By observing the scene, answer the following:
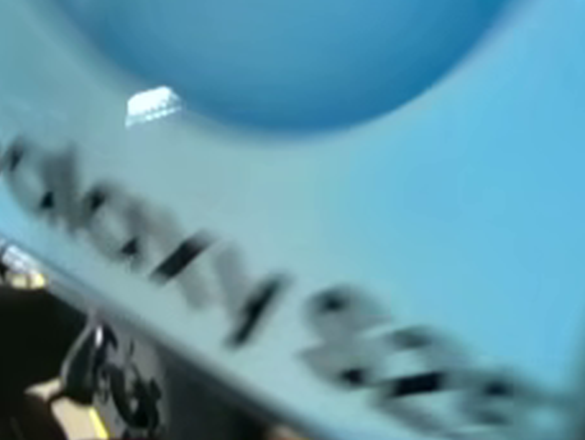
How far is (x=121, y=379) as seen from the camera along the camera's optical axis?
47.0 cm

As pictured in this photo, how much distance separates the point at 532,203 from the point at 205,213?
0.026m

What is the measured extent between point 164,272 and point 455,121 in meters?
0.031

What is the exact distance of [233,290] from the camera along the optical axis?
0.064 metres

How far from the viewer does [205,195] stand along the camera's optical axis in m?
0.062

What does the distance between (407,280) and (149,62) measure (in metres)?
0.024

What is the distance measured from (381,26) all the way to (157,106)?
21 mm

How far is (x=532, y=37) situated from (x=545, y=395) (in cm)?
2.2

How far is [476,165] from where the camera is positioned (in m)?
0.046

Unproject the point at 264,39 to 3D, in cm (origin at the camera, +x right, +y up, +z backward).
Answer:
(-0.2, 1.1, -5.3)

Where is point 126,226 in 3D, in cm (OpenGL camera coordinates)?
(-1.4, -0.1, -6.9)

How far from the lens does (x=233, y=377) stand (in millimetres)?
69

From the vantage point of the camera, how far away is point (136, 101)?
0.062 meters

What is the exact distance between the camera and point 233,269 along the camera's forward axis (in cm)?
6.3

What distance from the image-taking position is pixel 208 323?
0.222 ft

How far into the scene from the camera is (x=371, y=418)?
6.0 centimetres

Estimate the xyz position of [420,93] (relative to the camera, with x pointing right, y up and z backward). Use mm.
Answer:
(7, 7, -47)
